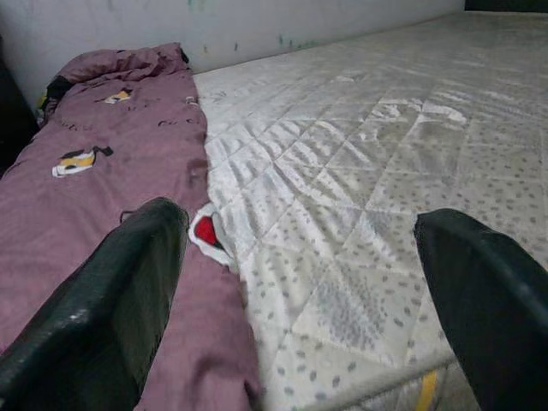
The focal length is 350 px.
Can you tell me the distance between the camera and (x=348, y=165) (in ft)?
1.847

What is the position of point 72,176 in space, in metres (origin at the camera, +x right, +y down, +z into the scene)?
(-0.390, -0.046, 0.668)

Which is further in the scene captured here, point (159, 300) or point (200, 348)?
point (200, 348)

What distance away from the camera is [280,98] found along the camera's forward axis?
92.6 centimetres

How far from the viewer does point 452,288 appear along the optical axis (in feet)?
0.276

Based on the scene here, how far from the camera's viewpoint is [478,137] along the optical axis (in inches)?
22.48

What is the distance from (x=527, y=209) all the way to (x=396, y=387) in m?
0.278

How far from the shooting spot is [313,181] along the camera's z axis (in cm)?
54.3

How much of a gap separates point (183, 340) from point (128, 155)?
0.523 meters

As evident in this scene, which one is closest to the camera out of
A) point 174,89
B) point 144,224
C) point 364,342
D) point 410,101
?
point 144,224

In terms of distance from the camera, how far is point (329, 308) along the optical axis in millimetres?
335

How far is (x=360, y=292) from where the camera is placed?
346 mm

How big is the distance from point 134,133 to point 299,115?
1.249 ft

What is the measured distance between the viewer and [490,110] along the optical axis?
65.4cm

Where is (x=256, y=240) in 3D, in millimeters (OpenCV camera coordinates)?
(-23, 50, 443)

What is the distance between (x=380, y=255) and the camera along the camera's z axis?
38.3 centimetres

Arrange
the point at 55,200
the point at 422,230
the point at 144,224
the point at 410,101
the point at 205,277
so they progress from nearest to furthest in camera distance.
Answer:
the point at 144,224 → the point at 422,230 → the point at 205,277 → the point at 55,200 → the point at 410,101

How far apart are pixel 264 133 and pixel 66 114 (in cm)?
67.6

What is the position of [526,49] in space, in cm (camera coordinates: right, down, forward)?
(69.1, -41.7, 96.2)

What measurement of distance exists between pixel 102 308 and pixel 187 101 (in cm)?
94.6

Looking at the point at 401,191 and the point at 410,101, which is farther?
the point at 410,101

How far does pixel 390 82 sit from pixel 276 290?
0.718m
